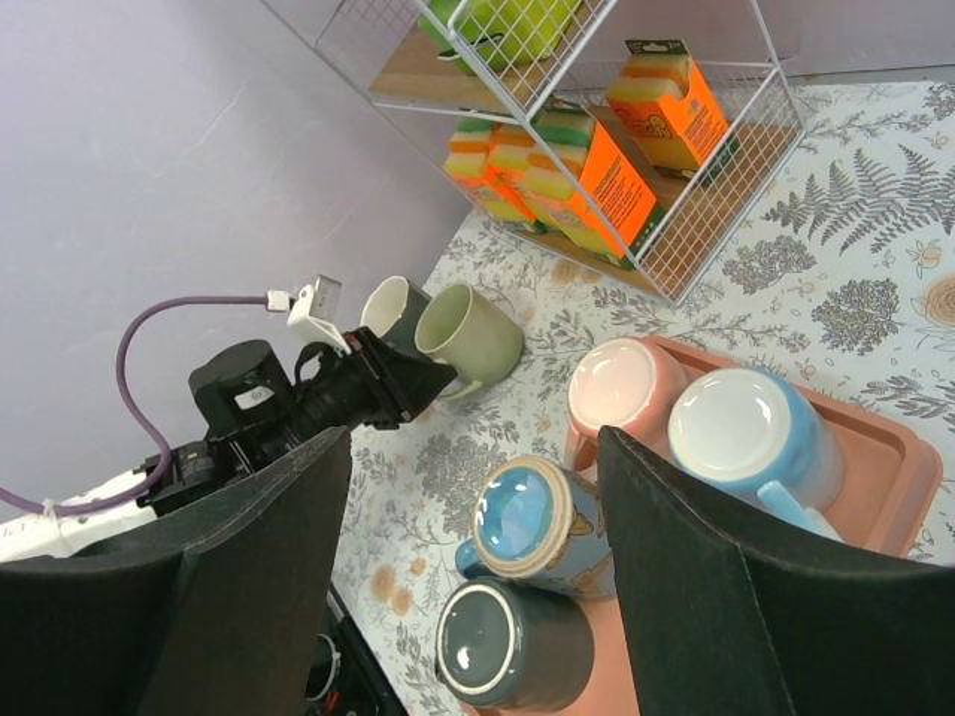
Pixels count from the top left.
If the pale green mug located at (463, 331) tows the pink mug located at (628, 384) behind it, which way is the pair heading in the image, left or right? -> left
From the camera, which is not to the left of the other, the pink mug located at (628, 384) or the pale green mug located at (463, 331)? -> the pink mug
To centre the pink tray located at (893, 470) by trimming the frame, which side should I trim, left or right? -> left
